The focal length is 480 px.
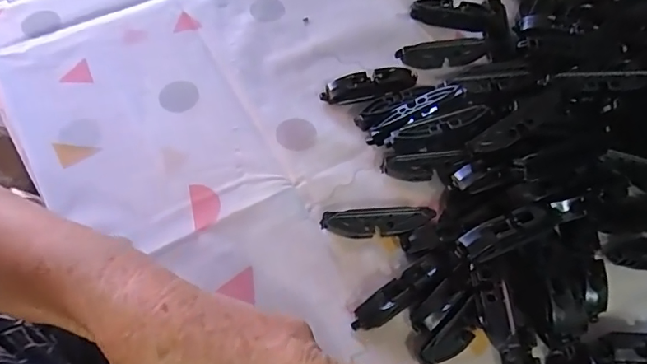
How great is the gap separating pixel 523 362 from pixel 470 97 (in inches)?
7.39

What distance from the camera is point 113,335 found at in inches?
7.80

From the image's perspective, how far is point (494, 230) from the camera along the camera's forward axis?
30.7 cm

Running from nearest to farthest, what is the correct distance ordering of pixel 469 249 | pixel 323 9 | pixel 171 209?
pixel 469 249
pixel 171 209
pixel 323 9

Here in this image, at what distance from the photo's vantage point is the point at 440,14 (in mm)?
435

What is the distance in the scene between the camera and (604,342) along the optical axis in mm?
316

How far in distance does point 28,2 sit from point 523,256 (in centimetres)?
45.9

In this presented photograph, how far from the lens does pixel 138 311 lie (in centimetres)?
20.2

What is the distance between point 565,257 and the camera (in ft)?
1.087

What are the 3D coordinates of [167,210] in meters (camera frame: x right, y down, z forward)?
(-0.113, 0.021, 0.352)

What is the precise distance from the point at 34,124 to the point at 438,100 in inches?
12.49

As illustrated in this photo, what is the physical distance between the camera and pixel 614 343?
313mm

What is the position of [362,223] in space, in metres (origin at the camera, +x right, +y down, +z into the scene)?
(0.028, 0.030, 0.344)

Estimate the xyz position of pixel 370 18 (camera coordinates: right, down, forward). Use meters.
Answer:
(0.043, -0.150, 0.444)

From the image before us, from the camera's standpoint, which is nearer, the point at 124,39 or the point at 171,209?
the point at 171,209

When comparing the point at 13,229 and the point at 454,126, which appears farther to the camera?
the point at 454,126

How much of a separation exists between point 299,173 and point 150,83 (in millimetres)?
151

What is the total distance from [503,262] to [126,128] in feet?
0.981

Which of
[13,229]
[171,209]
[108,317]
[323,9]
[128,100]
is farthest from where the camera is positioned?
[323,9]

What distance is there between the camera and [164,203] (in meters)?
0.355

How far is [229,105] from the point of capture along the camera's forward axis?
1.304 feet

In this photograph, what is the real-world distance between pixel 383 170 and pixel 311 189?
0.058 m

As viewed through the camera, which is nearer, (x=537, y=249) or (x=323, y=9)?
(x=537, y=249)
